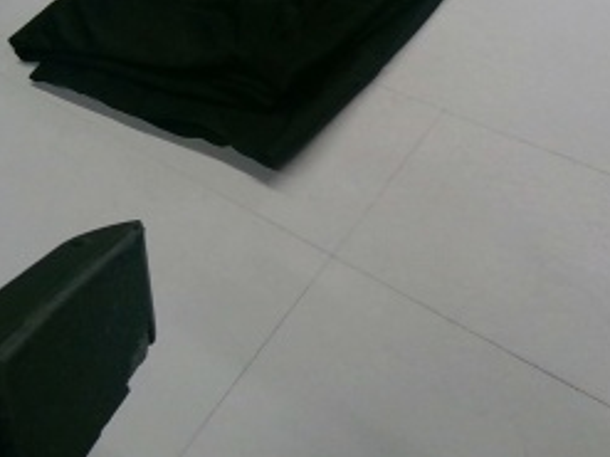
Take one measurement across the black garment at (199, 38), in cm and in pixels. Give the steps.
Actual size ≈ 22.2 cm
Endpoints: (13, 38), (408, 38)
Size in the image = 408 − 13 = 395 px
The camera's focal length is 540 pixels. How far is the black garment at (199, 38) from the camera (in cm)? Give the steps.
Distance = focal length × actual size ÷ size in the image = 540 × 22.2 ÷ 395 = 30.3 cm
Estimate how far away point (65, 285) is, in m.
0.070
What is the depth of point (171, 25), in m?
0.292
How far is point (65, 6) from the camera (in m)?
0.309
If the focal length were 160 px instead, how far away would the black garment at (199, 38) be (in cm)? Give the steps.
Distance = focal length × actual size ÷ size in the image = 160 × 22.2 ÷ 395 = 9.0 cm
